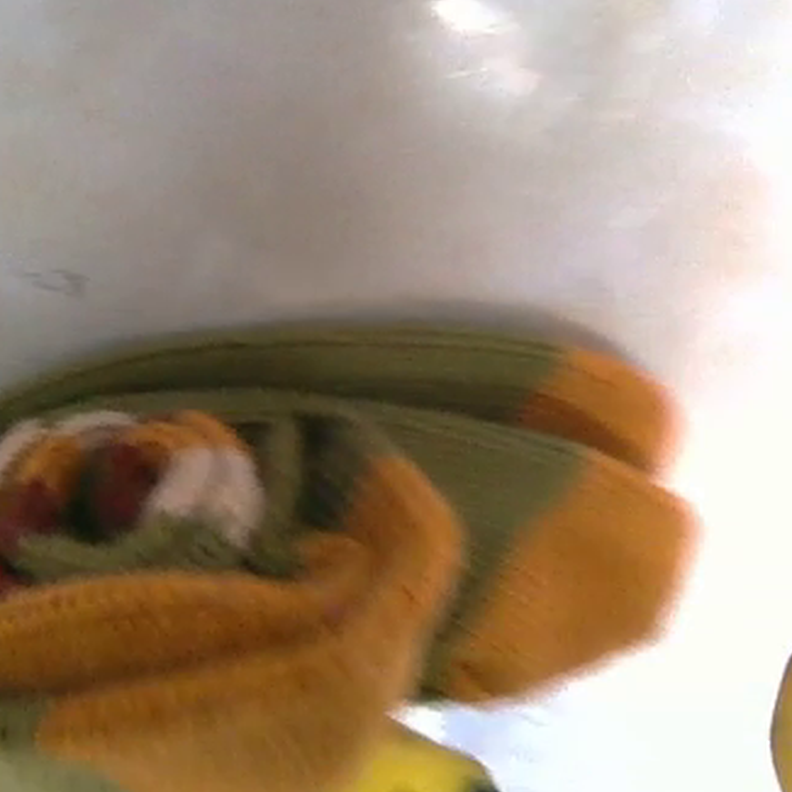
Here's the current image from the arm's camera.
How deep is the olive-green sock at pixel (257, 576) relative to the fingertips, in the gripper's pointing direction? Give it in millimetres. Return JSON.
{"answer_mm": 6}
